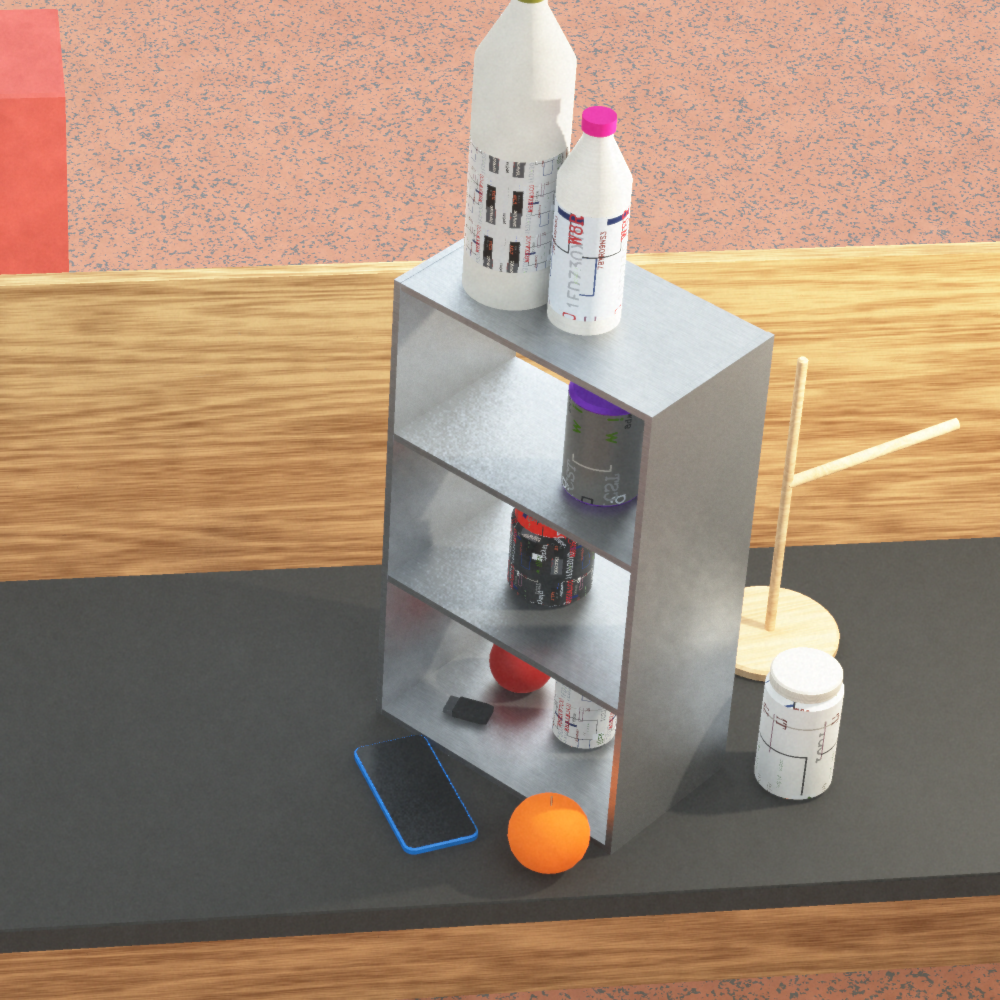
Question: Depth estimate for the plug near <468, 709>, please.
Answer: 3.65m

Question: Compute the depth of the phone near <415, 794> in camera coordinates.
Answer: 3.56m

Question: What's the z-distance of the spot at <387, 302> from the camera?
Answer: 3.86m

Question: Quick sanity check: the jar near <799, 723> more than 5m out from the camera? Yes or no?
Answer: No

Question: Is the bottle near <590, 230> less than 2m away from where the picture was taken? Yes or no?
Answer: No

Question: Checking: how far is the spot at <293, 810> from my camera right now?
Answer: 3.55m

Question: In this picture, how far from the camera is the spot at <795, 738>?
Answer: 3.54m

